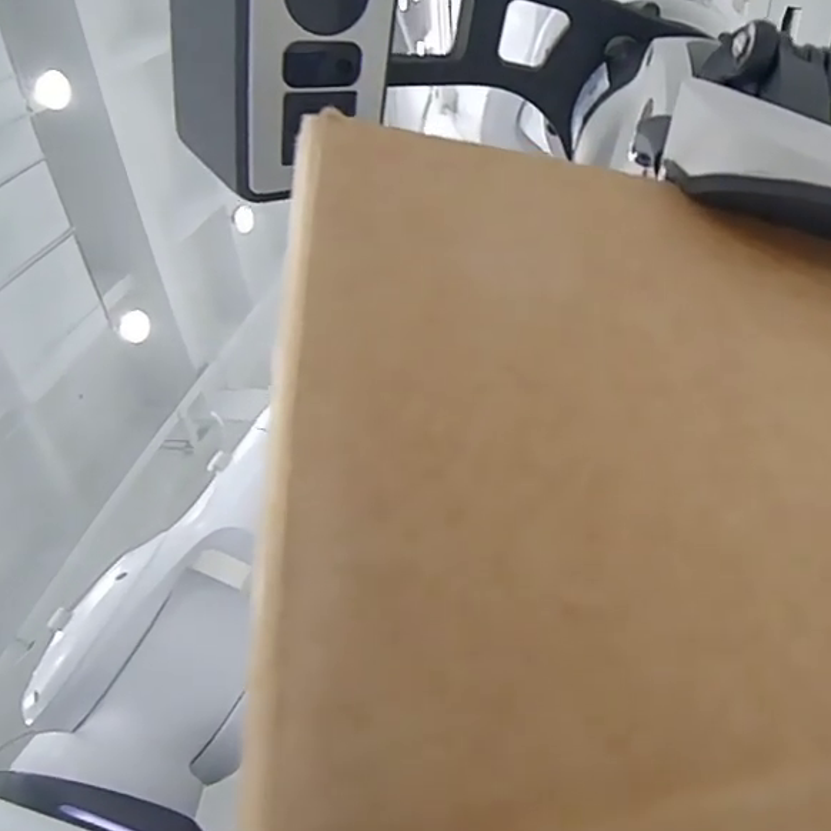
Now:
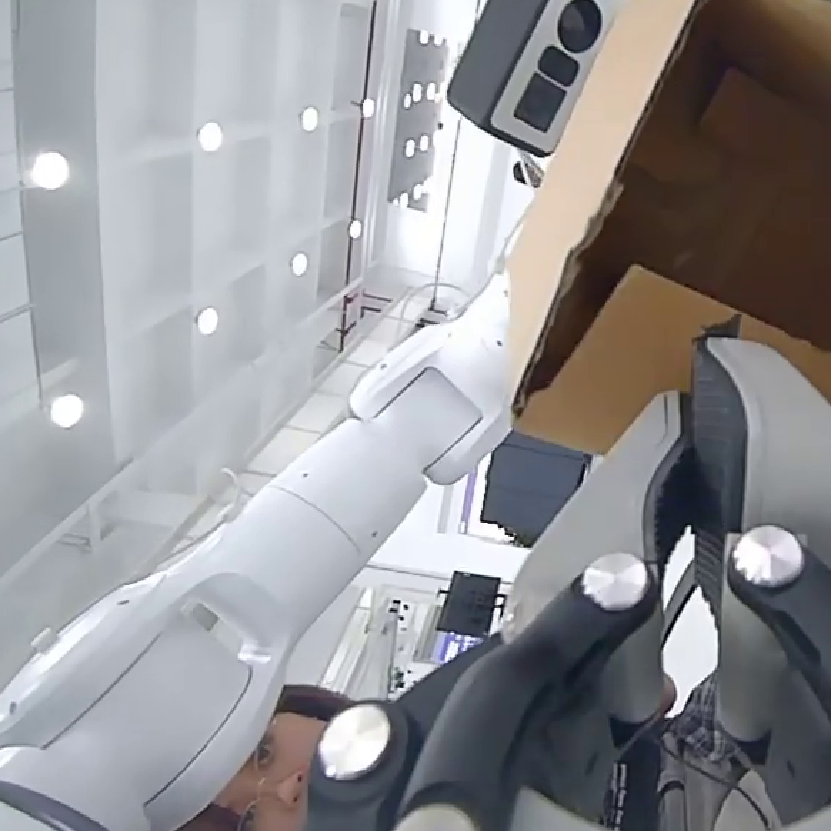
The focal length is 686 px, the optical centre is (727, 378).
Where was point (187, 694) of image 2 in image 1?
[208, 654]
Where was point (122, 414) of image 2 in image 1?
[187, 322]
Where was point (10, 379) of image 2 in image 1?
[74, 304]
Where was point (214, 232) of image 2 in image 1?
hidden
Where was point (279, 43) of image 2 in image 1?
out of view
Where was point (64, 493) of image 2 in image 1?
[155, 403]
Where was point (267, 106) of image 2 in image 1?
out of view
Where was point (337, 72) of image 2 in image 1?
out of view
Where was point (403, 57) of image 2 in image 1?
out of view
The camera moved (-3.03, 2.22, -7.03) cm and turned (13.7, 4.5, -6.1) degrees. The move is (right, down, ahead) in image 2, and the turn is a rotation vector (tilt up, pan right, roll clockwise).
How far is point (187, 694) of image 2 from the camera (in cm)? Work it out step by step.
Same point in image 1: (208, 654)
Lens distortion: too large to triangulate
Estimated depth ≈ 37.3 cm
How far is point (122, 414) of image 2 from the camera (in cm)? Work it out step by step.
Same point in image 1: (187, 322)
Lens distortion: too large to triangulate
Estimated depth ≈ 402.2 cm
